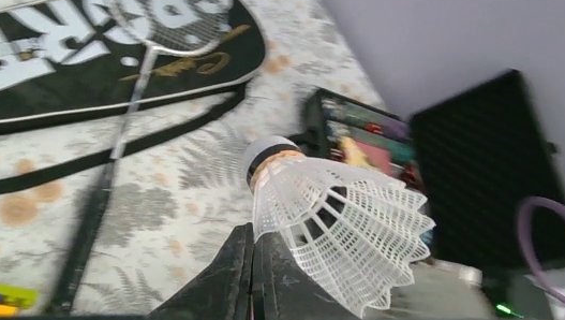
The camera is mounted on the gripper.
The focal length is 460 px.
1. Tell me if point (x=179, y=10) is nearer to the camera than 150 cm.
yes
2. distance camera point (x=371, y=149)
Somewhere near 77.8 cm.
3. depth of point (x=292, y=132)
Looks like 79.8 cm.
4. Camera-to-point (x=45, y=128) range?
That's 56.7 cm.
